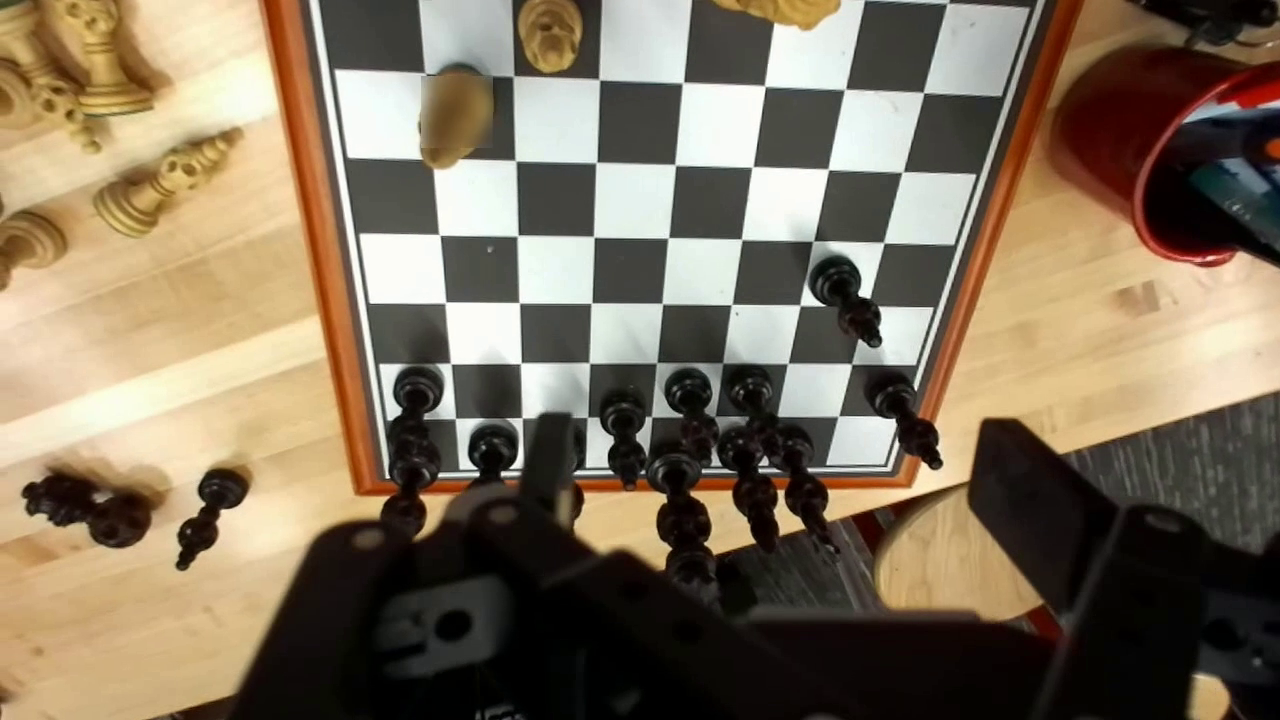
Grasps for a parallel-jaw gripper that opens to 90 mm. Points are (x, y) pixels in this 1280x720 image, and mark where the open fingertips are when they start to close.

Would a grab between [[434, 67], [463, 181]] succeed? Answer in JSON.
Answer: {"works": true}

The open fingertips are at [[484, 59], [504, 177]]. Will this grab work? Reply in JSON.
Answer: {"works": false, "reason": "slips"}

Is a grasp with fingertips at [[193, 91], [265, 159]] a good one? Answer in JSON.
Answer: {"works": false, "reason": "misses"}

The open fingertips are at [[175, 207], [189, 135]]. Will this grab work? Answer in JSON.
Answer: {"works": false, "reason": "finger_hits_object"}

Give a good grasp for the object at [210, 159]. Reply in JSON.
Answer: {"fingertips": [[132, 161], [188, 218]]}

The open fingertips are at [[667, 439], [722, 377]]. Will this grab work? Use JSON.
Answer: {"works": true}

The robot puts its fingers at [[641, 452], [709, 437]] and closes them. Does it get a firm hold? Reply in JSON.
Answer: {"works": false, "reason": "slips"}

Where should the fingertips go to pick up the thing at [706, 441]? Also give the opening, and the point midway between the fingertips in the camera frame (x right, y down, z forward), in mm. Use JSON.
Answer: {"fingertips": [[659, 418], [729, 402]], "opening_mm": 41, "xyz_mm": [30, 29, 421]}

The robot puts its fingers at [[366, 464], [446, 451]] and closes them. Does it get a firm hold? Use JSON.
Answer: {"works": true}

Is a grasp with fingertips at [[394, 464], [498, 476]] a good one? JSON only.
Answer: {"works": false, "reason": "blocked"}

